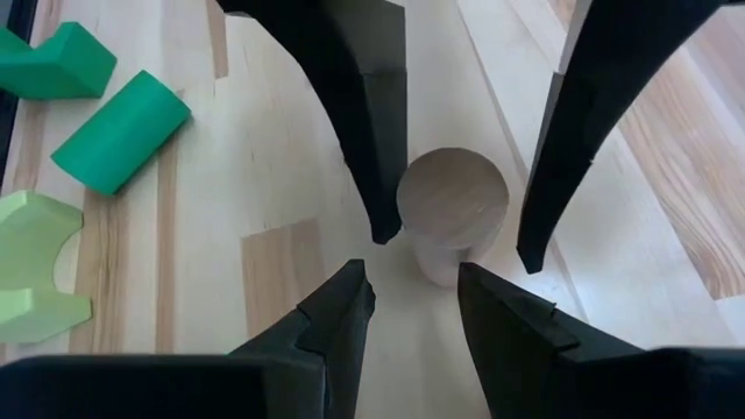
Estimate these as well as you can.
Would the light-green arch sit on the right once the photo is rotated through 180 degrees?
yes

To centre the light-green arch in the photo, should the camera be panned left or right?
left

If y counts upward from the bottom of the image, does max(y of the light-green arch, y of the green cylinder @ column 120, row 130) equal the y of the light-green arch?
no

